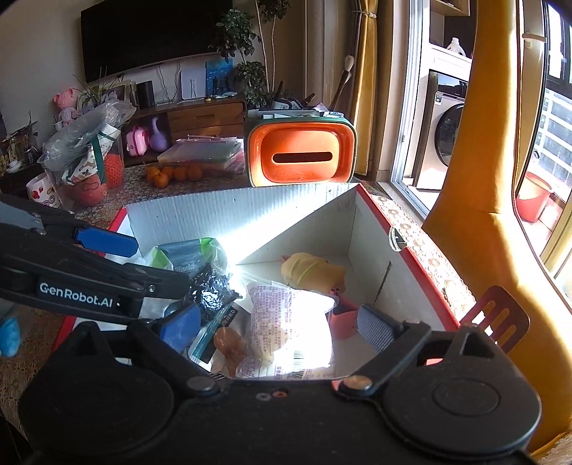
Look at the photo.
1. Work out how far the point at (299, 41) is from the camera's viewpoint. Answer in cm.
140.5 cm
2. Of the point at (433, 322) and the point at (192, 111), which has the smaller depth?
The point at (433, 322)
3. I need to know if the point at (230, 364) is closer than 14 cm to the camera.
No
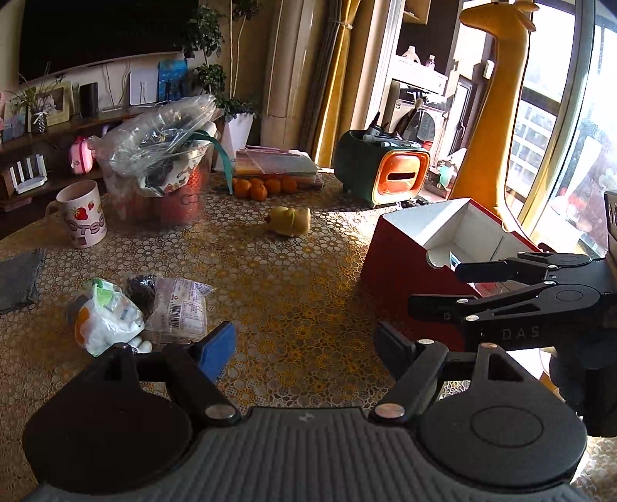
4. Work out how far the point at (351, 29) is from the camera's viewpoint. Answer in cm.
132.1 cm
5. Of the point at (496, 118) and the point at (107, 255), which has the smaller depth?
The point at (107, 255)
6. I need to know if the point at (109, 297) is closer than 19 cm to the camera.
No
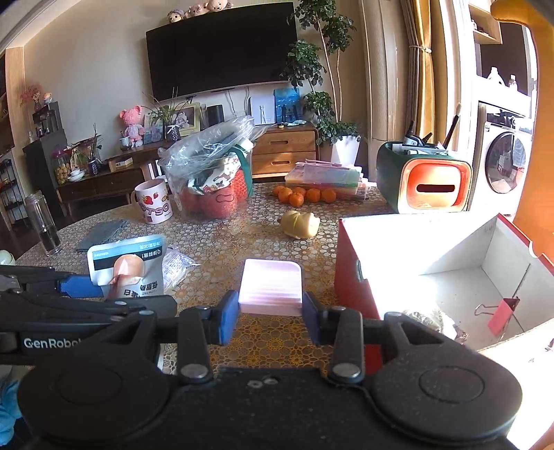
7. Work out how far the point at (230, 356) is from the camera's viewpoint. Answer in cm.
27.8 cm
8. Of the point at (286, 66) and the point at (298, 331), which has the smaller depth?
The point at (298, 331)
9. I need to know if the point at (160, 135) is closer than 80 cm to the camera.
No
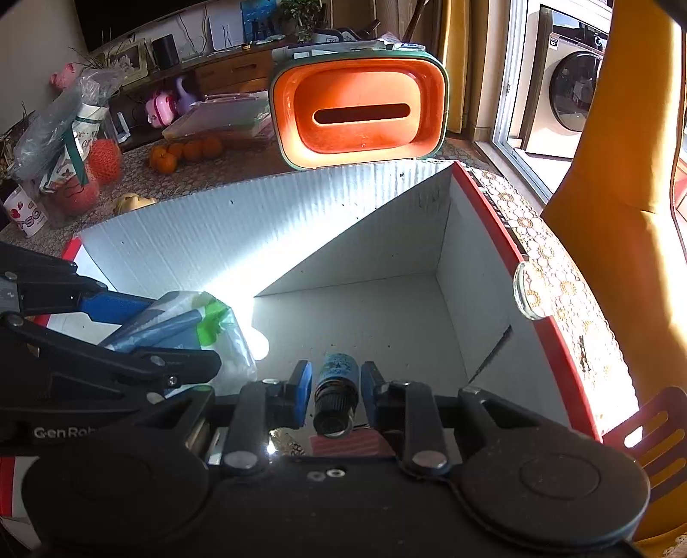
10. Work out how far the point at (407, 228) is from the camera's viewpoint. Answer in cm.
21.8 cm
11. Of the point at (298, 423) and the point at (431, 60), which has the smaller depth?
The point at (298, 423)
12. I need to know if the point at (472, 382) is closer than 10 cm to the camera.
No
